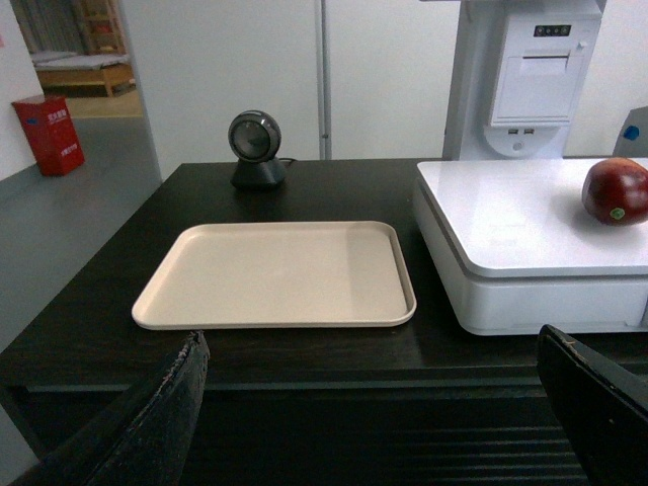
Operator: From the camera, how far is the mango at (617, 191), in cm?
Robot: About 38.0cm
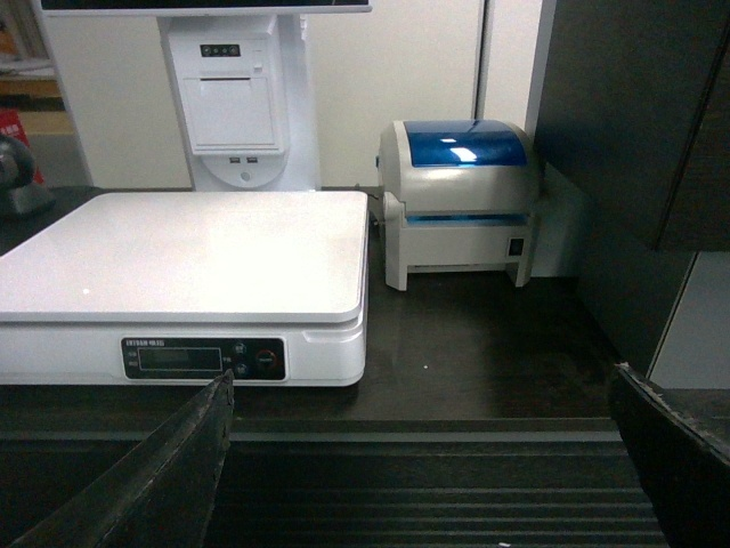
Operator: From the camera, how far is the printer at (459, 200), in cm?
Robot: About 49.4cm
